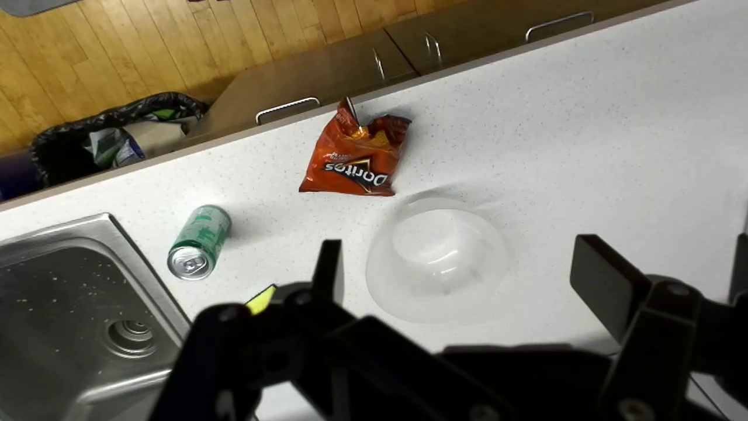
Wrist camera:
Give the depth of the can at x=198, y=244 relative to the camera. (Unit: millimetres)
521 mm

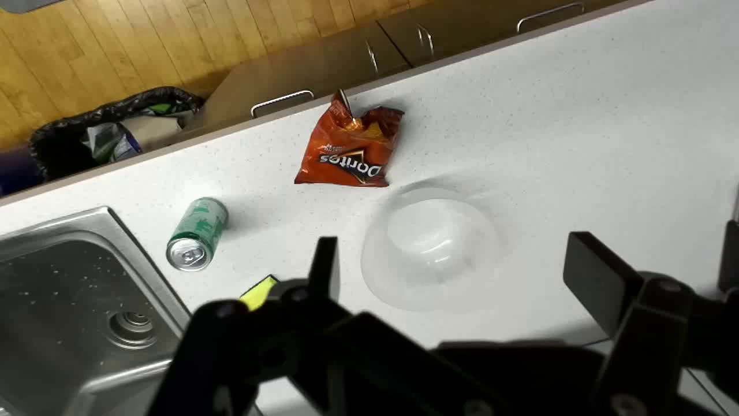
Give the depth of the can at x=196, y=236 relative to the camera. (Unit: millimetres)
524 mm

